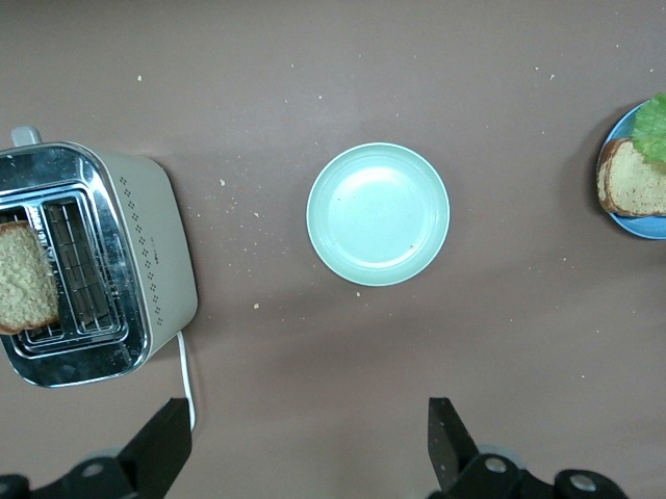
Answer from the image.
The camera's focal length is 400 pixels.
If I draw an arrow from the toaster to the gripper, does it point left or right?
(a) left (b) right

b

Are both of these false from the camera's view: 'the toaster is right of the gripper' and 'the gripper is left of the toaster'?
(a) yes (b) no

a

